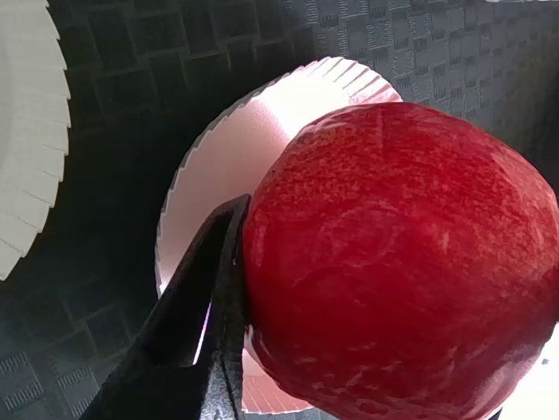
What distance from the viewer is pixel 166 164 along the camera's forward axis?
13.3cm

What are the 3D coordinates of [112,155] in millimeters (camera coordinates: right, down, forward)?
(-38, -12, 125)

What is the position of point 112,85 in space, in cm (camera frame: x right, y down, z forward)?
(-3.6, -2.8, 12.2)

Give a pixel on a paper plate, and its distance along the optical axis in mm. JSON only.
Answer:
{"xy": [258, 138], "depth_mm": 137}

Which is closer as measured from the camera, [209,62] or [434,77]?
[209,62]

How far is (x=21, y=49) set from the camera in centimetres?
10.0

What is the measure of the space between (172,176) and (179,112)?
0.052 feet

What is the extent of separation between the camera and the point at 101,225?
0.128 m

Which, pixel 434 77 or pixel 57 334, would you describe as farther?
pixel 434 77

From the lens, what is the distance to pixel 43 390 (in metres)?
0.128

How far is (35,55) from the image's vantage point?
10.0cm

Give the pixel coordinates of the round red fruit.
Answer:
[401,267]

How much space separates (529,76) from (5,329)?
23.0 centimetres

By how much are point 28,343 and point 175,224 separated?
42 mm

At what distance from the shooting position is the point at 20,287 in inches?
4.72

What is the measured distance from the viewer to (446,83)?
19.4cm

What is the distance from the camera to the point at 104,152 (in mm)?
124

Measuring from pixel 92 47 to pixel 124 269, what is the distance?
0.052 meters
